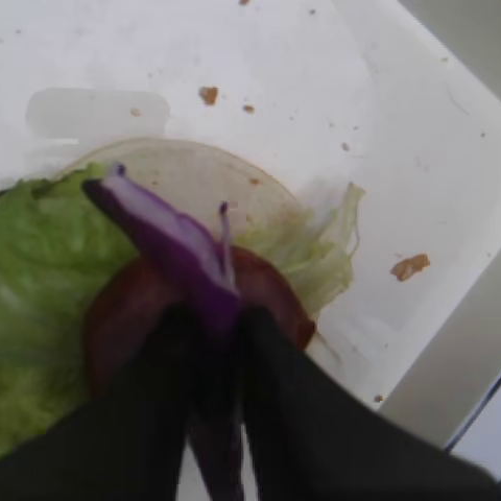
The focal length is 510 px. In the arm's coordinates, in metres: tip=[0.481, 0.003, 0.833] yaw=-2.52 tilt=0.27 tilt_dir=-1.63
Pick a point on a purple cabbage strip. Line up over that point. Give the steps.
Purple cabbage strip: at (176, 240)
Going straight down, the gripper lands at: (218, 344)
Offset right in the picture ≈ -0.010 m
Offset up in the picture ≈ 0.026 m
Picture right, in the arm's axes = (cos(yaw), sin(yaw)) = (cos(-2.52), sin(-2.52)) = (-0.813, -0.582)
Picture up, in the arm's axes = (-sin(yaw), cos(yaw)) = (0.582, -0.813)
Move = offset right × picture right + offset up × picture up = -0.010 × (-0.813, -0.582) + 0.026 × (0.582, -0.813) = (0.023, -0.015) m
Target = tip + move = (0.481, 0.003) + (0.023, -0.015) = (0.504, -0.012) m
Length of the move = √(0.023² + (-0.015)²) = 0.027 m
Already lined up (within 0.02 m)? 0.027 ≥ 0.02, so no
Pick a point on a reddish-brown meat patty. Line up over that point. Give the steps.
Reddish-brown meat patty: at (123, 313)
Going straight down, the gripper lands at: (218, 344)
Offset right in the picture ≈ -0.021 m
Offset up in the picture ≈ 0.008 m
Picture right, in the arm's axes = (cos(yaw), sin(yaw)) = (cos(-2.52), sin(-2.52)) = (-0.813, -0.582)
Picture up, in the arm's axes = (-sin(yaw), cos(yaw)) = (0.582, -0.813)
Move = offset right × picture right + offset up × picture up = -0.021 × (-0.813, -0.582) + 0.008 × (0.582, -0.813) = (0.022, 0.006) m
Target = tip + move = (0.481, 0.003) + (0.022, 0.006) = (0.503, 0.009) m
Length of the move = √(0.022² + 0.006²) = 0.023 m
Already lined up (within 0.02 m)? 0.023 ≥ 0.02, so no
